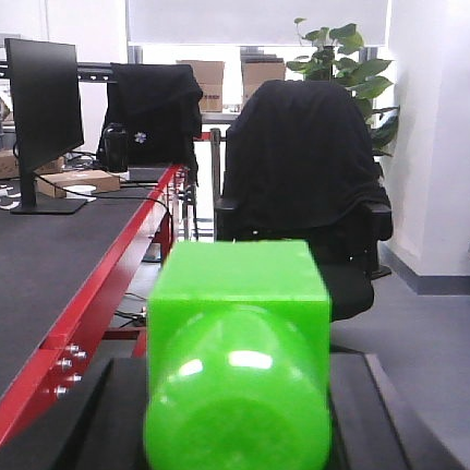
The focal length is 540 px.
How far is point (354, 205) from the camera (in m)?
2.194
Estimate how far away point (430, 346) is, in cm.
229.7
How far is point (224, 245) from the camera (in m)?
0.114
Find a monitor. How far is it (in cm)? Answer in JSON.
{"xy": [43, 70], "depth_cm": 148.8}
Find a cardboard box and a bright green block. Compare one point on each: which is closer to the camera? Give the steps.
Cardboard box: pixel (106, 182), depth ≈ 183.1 cm
Bright green block: pixel (237, 430), depth ≈ 7.8 cm
Depths: 7.8 < 183.1
Answer: bright green block
